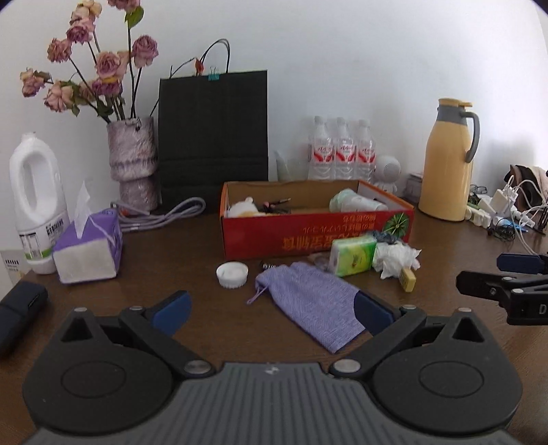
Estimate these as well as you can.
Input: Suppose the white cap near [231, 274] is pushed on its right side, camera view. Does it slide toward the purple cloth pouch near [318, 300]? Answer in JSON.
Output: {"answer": "no"}
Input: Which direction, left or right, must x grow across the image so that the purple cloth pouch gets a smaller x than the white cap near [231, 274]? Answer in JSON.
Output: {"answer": "left"}
